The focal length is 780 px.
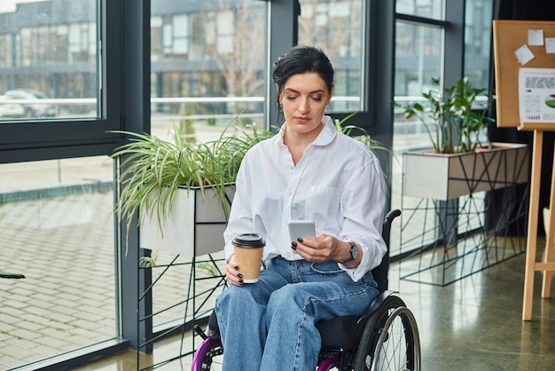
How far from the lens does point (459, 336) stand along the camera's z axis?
3.57 m

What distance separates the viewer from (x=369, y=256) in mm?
2188

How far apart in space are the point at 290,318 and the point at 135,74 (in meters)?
1.44

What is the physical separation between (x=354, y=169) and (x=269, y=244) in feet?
1.11

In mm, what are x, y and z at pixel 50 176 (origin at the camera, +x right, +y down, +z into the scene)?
(-861, -35, 2971)

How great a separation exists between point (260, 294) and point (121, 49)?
1.37 metres

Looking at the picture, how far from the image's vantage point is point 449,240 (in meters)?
5.67

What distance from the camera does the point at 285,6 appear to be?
388 centimetres

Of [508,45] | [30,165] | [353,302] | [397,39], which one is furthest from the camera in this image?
[397,39]

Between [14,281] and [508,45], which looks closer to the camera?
[14,281]

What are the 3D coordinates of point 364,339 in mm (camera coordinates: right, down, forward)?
(230, 405, 2059)

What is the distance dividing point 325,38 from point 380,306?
101 inches

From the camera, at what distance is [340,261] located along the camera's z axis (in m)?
2.16

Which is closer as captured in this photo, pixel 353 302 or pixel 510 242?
pixel 353 302

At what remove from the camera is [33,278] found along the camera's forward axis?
2975 millimetres

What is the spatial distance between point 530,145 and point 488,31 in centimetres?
93

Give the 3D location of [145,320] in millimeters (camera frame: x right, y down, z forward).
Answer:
(-549, 564, 3262)

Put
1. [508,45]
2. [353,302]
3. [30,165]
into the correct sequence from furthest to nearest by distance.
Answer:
1. [508,45]
2. [30,165]
3. [353,302]

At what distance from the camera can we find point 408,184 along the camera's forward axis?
4555 millimetres

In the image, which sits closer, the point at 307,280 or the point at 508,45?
the point at 307,280

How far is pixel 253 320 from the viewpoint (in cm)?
210

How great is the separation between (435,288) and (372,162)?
2.32m

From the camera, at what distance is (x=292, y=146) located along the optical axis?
2.38 meters
